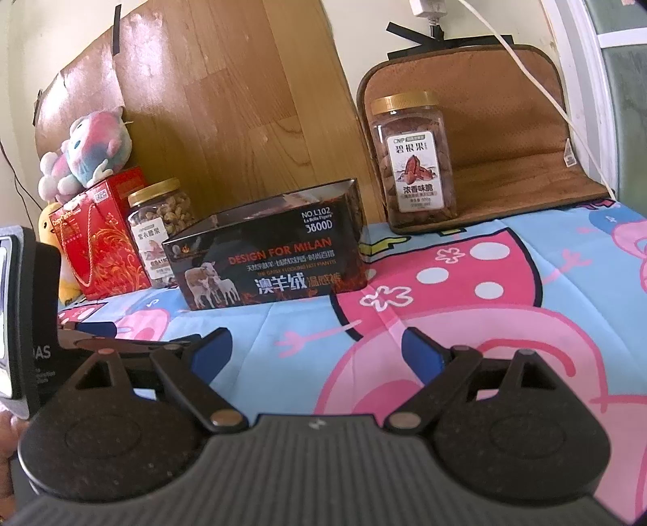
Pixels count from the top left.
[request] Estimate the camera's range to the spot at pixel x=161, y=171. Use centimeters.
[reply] 50.1
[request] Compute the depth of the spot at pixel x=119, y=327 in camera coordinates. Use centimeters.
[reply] 32.2
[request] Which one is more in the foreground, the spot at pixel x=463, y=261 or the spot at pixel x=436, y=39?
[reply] spot at pixel x=463, y=261
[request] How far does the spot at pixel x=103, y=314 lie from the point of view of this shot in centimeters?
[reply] 37.6
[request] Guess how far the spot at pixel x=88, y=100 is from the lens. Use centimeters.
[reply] 44.3
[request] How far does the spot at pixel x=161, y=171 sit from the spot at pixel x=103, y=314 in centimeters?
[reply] 28.2
